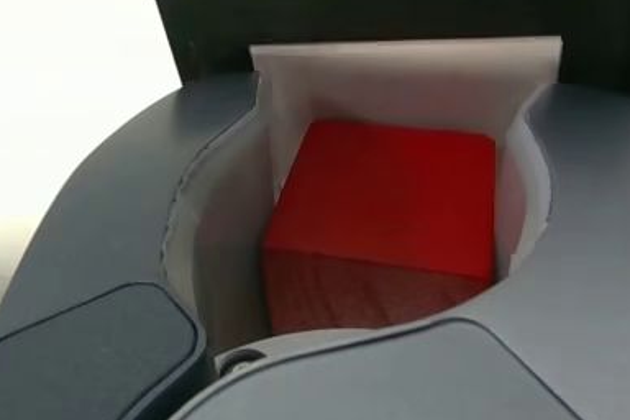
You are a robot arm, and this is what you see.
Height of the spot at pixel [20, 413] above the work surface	8.8 cm
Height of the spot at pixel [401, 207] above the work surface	3.0 cm
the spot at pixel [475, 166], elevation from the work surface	1.8 cm
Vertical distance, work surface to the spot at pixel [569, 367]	7.7 cm
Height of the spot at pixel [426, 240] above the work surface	3.7 cm
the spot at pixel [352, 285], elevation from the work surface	4.3 cm
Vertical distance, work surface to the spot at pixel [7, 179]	0.0 cm
